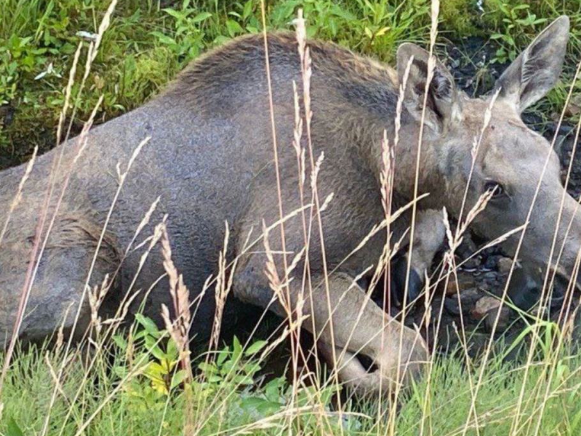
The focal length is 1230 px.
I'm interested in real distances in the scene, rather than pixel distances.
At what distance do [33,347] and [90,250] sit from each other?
2.00ft

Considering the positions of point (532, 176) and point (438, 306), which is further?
point (438, 306)

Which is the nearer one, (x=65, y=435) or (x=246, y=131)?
(x=65, y=435)

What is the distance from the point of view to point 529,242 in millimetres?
5267

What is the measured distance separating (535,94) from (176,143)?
168 centimetres

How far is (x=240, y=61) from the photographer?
5.94 meters

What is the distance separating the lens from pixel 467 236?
640 cm

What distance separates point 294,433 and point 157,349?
0.55 m

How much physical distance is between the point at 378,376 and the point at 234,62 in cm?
167

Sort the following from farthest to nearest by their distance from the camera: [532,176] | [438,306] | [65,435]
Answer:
1. [438,306]
2. [532,176]
3. [65,435]

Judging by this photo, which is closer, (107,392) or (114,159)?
(107,392)

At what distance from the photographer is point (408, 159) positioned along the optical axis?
5624 millimetres

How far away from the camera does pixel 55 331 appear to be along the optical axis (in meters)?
5.36

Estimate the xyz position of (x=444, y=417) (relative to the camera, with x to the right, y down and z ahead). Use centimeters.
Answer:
(54, 69, 426)

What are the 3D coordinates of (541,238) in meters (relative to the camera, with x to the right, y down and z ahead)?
(1.07, 0.09, 5.21)

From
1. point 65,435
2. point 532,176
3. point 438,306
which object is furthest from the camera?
point 438,306

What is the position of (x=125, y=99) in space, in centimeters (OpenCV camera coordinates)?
(-94, -68, 703)

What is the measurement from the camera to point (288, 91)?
5.89 meters

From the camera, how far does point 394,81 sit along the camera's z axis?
232 inches

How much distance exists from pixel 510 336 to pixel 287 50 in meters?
1.74

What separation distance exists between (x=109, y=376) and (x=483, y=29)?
3.44 metres

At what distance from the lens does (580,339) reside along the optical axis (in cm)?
575

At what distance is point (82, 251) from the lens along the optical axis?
5.46 meters
